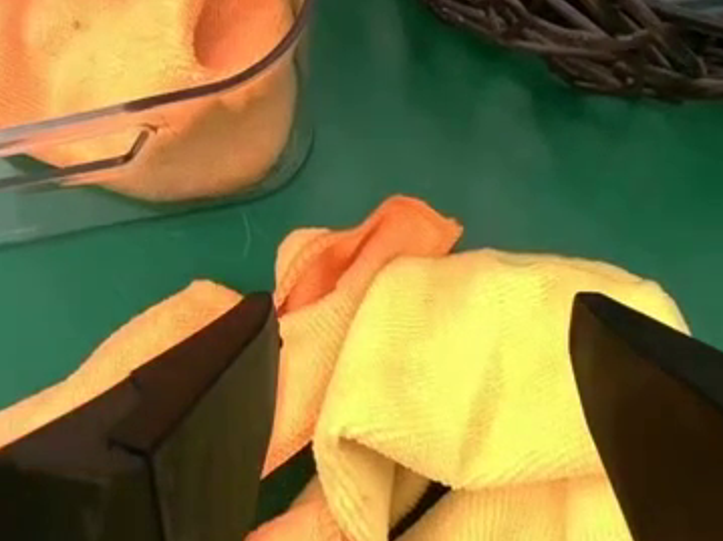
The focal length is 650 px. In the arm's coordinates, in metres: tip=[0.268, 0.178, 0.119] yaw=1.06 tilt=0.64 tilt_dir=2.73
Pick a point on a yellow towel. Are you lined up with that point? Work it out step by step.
Yellow towel: pixel (474, 356)
Where the gripper would land if lowered vertically: (425, 356)
Gap right in the picture ≈ 0.014 m
Gap up in the picture ≈ 0.000 m
Picture right, in the arm's axes = (cos(yaw), sin(yaw)) = (cos(1.06), sin(1.06)) = (0.489, 0.872)
Picture up, in the arm's axes = (-sin(yaw), cos(yaw)) = (-0.872, 0.489)
Move = gap right · picture right + gap up · picture up = 0.014 · (0.489, 0.872) + 0.000 · (-0.872, 0.489) = (0.007, 0.012) m
Goal = tip + move = (0.268, 0.178) + (0.007, 0.012) = (0.275, 0.190) m
Length of the move = √(0.007² + 0.012²) = 0.014 m
Lined up (within 0.02 m)? 0.014 < 0.02, so yes
